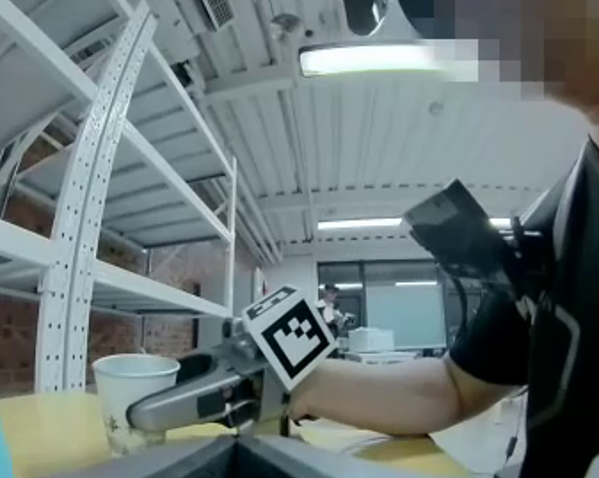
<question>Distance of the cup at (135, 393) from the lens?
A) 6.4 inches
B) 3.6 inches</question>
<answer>A) 6.4 inches</answer>
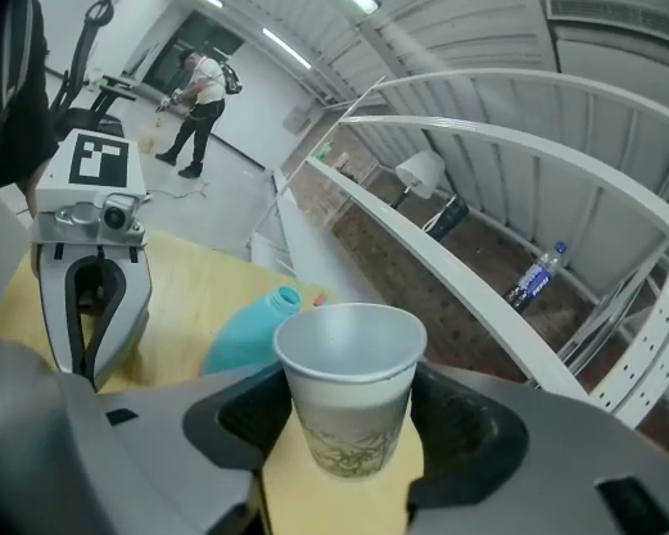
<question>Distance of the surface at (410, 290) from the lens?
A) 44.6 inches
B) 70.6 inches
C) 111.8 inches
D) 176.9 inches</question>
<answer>A) 44.6 inches</answer>
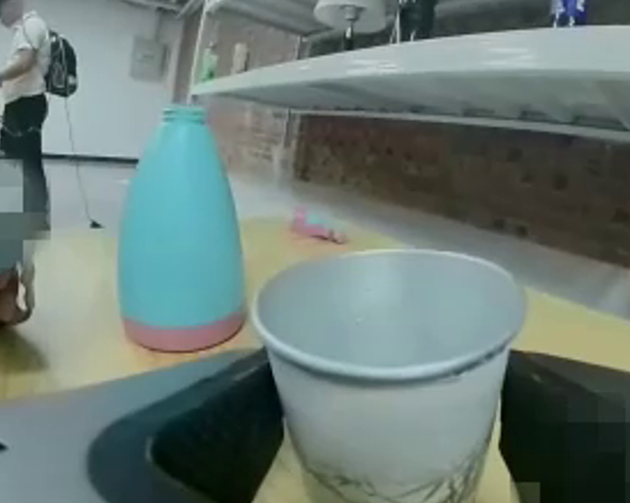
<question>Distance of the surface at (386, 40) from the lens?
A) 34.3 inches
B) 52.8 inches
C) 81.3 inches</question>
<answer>B) 52.8 inches</answer>
